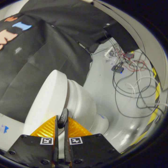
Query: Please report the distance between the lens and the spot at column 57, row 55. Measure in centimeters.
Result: approximately 77.9 cm
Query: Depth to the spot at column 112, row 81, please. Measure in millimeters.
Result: approximately 605 mm
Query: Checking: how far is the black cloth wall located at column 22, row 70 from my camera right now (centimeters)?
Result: approximately 52.4 cm
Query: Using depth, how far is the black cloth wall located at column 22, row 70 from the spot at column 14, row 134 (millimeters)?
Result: approximately 621 mm
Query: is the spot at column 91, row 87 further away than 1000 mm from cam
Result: no
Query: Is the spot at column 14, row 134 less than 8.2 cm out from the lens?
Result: no
